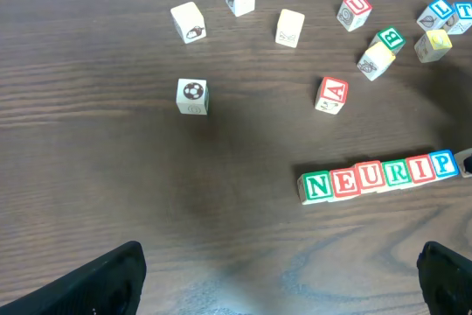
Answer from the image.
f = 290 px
Estimate the width of the soccer-ball block located at <192, 94>: is it above 2 inches? Answer yes or no.
no
With respect to the soccer-ball block located at <192, 94>, what is the relative position of the green-lettered block located at <315, 183> along the camera's left/right, up/down and forward/back axes?
5 inches to the right; 4 inches down; 0 inches back
